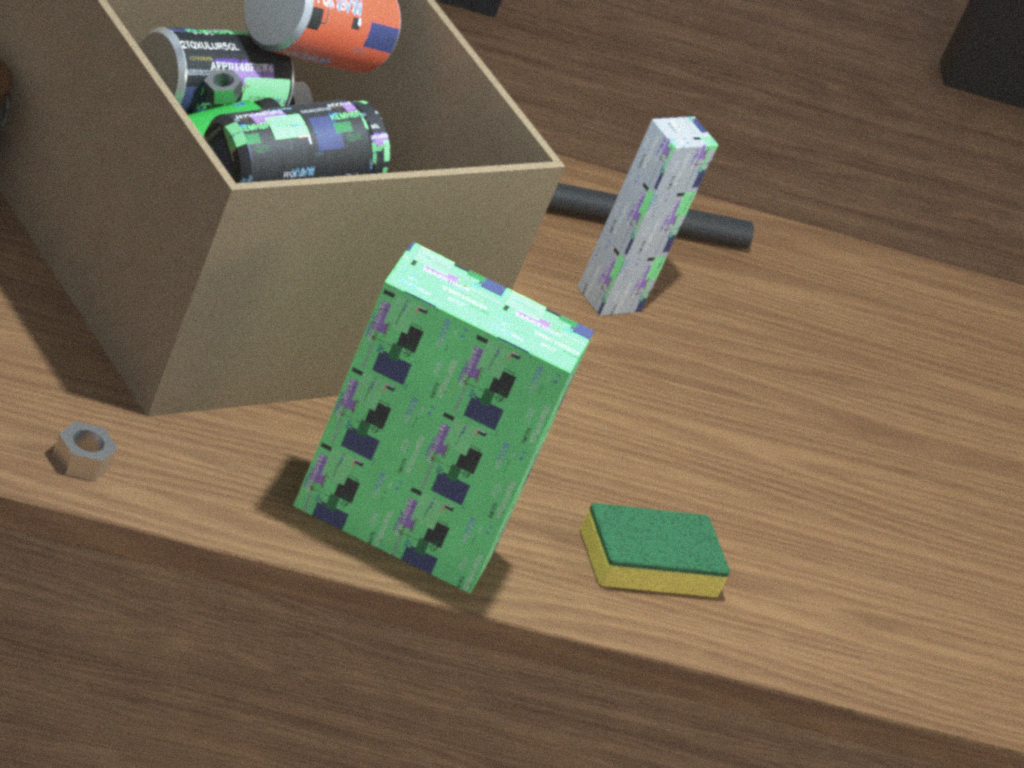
### How much is the distance from the nut at (84, 451) to the box at (441, 416)? [meters] Round it.
Close to 0.3 meters.

### How much is the distance from the sponge at (654, 550) to the surface at (605, 269)? [meters] Round it.
Close to 0.3 meters.

### How much is the distance from the surface at (418, 105) to the surface at (927, 588)? [meters] Round it.
Close to 0.6 meters.

### How much is the distance from the surface at (716, 586) to the surface at (326, 235)? [meters] Round it.
Close to 0.4 meters.

### How much is the distance from the surface at (245, 223) to the surface at (989, 302)? [meters] Round it.
Close to 0.9 meters.

